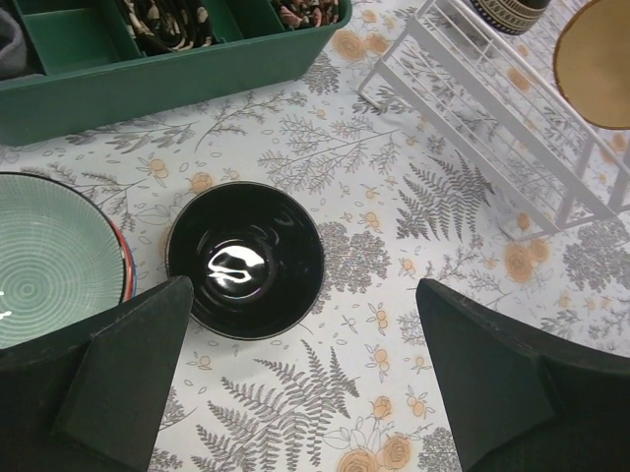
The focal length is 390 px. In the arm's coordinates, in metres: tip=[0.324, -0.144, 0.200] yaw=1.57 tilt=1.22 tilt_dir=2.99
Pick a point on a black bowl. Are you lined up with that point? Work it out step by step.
Black bowl: at (246, 243)
Going straight down, the gripper lands at: (230, 320)
Gap right in the picture ≈ 0.012 m
Gap up in the picture ≈ 0.063 m
Picture right, in the arm's axes = (cos(yaw), sin(yaw)) = (cos(1.57), sin(1.57)) = (0.001, 1.000)
Picture up, in the arm's axes = (-sin(yaw), cos(yaw)) = (-1.000, 0.001)
Move = gap right × picture right + gap up × picture up = 0.012 × (0.001, 1.000) + 0.063 × (-1.000, 0.001) = (-0.063, 0.012) m
Goal = tip + move = (0.324, -0.144) + (-0.063, 0.012) = (0.261, -0.132) m
Length of the move = √((-0.063)² + 0.012²) = 0.064 m
Lined up (within 0.02 m)? 0.064 ≥ 0.02, so no
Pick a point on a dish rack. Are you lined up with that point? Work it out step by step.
Dish rack: at (482, 86)
Going straight down, the gripper lands at: (230, 320)
Gap right in the picture ≈ 0.185 m
Gap up in the picture ≈ 0.196 m
Picture right, in the arm's axes = (cos(yaw), sin(yaw)) = (cos(1.57), sin(1.57)) = (0.001, 1.000)
Picture up, in the arm's axes = (-sin(yaw), cos(yaw)) = (-1.000, 0.001)
Move = gap right × picture right + gap up × picture up = 0.185 × (0.001, 1.000) + 0.196 × (-1.000, 0.001) = (-0.196, 0.185) m
Goal = tip + move = (0.324, -0.144) + (-0.196, 0.185) = (0.128, 0.041) m
Length of the move = √((-0.196)² + 0.185²) = 0.270 m
Lined up (within 0.02 m)? 0.270 ≥ 0.02, so no
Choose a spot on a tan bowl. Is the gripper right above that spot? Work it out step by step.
Tan bowl: at (592, 56)
Going straight down, the gripper lands at: (230, 320)
Gap right in the picture ≈ 0.281 m
Gap up in the picture ≈ 0.231 m
Picture right, in the arm's axes = (cos(yaw), sin(yaw)) = (cos(1.57), sin(1.57)) = (0.001, 1.000)
Picture up, in the arm's axes = (-sin(yaw), cos(yaw)) = (-1.000, 0.001)
Move = gap right × picture right + gap up × picture up = 0.281 × (0.001, 1.000) + 0.231 × (-1.000, 0.001) = (-0.231, 0.281) m
Goal = tip + move = (0.324, -0.144) + (-0.231, 0.281) = (0.093, 0.137) m
Length of the move = √((-0.231)² + 0.281²) = 0.364 m
Lined up (within 0.02 m)? 0.364 ≥ 0.02, so no
